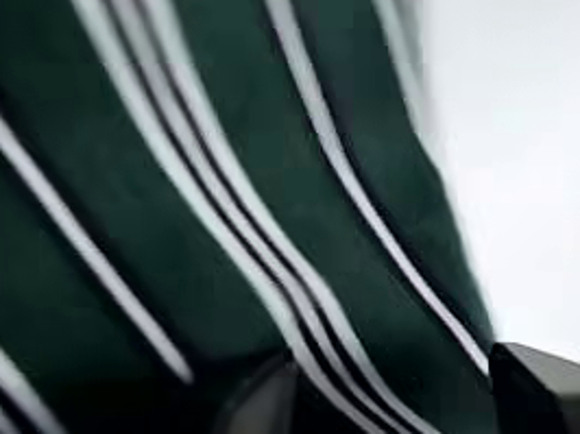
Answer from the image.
camera to the spot at pixel (59,365) distance pls

0.10 metres

camera to the spot at pixel (304,121) distance pls

0.12 metres

camera to the spot at pixel (299,3) distance pls

0.12 metres

camera to the spot at pixel (53,38) distance pls

0.10 metres

camera to the spot at pixel (291,44) distance pls

0.12 metres

camera to the spot at pixel (240,38) distance pls

0.11 metres

The spot at pixel (282,332) — depth?

0.11 metres

